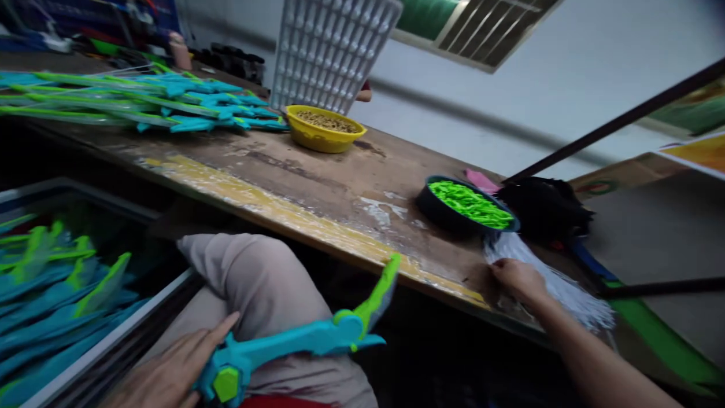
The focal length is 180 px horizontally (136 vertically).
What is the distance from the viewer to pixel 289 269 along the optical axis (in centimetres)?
30.8

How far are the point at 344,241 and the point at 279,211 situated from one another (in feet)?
0.541

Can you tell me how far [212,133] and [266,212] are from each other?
1.446ft

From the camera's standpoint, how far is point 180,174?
330 mm

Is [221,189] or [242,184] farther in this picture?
[242,184]

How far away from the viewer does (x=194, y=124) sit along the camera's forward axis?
39.8 centimetres

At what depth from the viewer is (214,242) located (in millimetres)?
326

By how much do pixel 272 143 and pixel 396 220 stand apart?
53.4 centimetres

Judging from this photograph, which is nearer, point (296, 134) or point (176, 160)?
point (176, 160)

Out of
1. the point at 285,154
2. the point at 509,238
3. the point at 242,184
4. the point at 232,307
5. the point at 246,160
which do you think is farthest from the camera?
the point at 509,238

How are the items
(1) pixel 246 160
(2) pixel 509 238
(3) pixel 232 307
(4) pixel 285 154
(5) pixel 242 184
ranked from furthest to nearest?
(2) pixel 509 238 → (4) pixel 285 154 → (1) pixel 246 160 → (5) pixel 242 184 → (3) pixel 232 307

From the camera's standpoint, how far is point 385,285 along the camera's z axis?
0.352 metres

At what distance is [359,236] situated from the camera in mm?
412

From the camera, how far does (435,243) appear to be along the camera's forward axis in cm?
51.6

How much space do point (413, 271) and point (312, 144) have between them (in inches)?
23.41

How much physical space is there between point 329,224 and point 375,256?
5.15 inches

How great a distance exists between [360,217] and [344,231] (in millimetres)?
75

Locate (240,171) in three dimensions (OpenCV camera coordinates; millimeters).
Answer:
(-314, -112, 414)

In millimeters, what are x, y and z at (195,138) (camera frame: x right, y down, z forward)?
(-477, -252, 437)

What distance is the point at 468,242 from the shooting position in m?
0.581

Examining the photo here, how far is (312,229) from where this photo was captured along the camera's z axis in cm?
36.9

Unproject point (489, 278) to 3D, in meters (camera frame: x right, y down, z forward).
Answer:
(0.292, 0.232, 0.489)

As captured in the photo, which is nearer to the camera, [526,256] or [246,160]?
[246,160]
